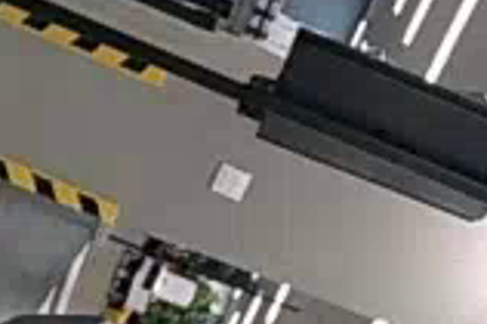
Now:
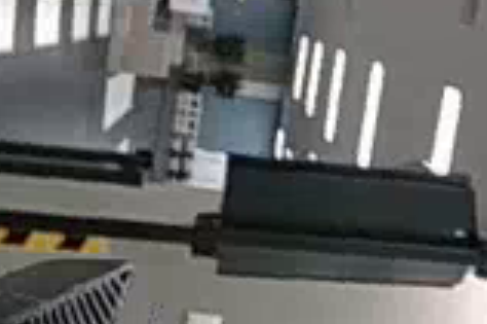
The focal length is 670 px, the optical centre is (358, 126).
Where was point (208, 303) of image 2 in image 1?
[242, 161]
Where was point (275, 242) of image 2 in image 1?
[319, 125]
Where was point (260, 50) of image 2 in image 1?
out of view
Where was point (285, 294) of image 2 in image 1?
[315, 176]
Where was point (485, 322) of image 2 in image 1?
out of view
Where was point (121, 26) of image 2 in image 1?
out of view
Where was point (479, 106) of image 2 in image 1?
out of view
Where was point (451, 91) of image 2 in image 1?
out of view
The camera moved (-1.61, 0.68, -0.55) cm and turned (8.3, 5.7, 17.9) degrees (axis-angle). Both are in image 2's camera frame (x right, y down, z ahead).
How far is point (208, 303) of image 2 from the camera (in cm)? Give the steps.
In image 1: (242, 161)
Lens distortion: small
Corrected for the turn = (242, 161) rotated by (-8.3, -5.7, -17.9) degrees = (202, 307)
Shift in x = 202 - 208 = -6 px, too small to triangulate
Estimated depth ≈ 247.1 cm
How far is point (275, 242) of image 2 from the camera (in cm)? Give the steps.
In image 1: (319, 125)
Lens distortion: small
Corrected for the turn = (319, 125) rotated by (-8.3, -5.7, -17.9) degrees = (269, 245)
Shift in x = 269 - 275 = -6 px, too small to triangulate
Estimated depth ≈ 172.1 cm
